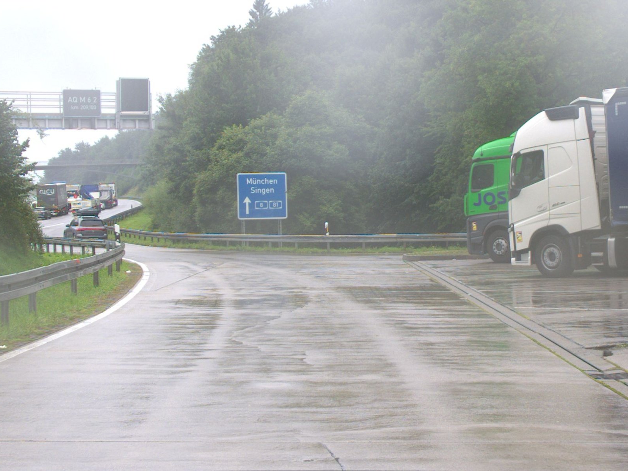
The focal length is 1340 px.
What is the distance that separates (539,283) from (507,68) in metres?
13.5

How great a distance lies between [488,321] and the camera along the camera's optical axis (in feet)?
64.0

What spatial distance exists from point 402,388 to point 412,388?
0.25 m

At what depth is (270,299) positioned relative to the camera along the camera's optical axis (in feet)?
80.4

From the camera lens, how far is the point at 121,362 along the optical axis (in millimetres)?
13892

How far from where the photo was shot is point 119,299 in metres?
24.4

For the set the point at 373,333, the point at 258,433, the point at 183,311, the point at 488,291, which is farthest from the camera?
the point at 488,291

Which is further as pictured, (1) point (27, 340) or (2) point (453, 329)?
(2) point (453, 329)

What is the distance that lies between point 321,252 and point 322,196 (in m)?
11.7

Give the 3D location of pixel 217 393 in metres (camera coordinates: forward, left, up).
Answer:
(11.47, 0.83, -1.34)

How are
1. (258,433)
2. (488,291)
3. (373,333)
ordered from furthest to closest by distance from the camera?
(488,291)
(373,333)
(258,433)

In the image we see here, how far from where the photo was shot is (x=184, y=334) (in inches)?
673

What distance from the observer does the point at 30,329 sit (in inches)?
671

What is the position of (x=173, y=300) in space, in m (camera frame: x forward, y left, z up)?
(24.34, 2.54, -1.16)

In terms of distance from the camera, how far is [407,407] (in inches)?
423

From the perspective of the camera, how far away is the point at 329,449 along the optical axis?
8765mm

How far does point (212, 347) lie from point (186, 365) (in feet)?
5.46

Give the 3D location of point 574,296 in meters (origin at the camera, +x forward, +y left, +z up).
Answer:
(29.95, -5.80, -1.36)

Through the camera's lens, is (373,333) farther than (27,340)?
Yes

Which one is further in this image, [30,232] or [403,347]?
[30,232]

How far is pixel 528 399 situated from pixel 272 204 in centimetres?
5573

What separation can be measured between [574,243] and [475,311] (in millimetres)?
8823

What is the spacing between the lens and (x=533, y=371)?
43.5 ft
